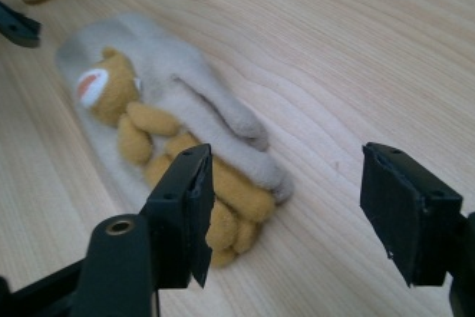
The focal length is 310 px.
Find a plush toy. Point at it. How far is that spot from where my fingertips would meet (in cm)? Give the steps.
Where the fingertips would meet: at (285, 168), depth: about 11.2 cm
Plush toy: at (141, 102), depth: about 17.6 cm
Forward = object depth - fingertip depth = 17.6 - 11.2 = 6.4 cm
Right of the fingertips: about -7.6 cm
Down from the fingertips: about -3.3 cm
Distance = sqrt(forward^2 + right^2 + down^2) = sqrt(6.4^2 + (-7.6)^2 + (-3.3)^2) = 10.5 cm
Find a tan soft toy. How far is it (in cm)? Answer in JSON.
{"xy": [152, 135], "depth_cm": 16.8}
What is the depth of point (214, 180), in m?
0.162
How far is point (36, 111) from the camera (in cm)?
24.6
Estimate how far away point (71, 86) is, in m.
0.208
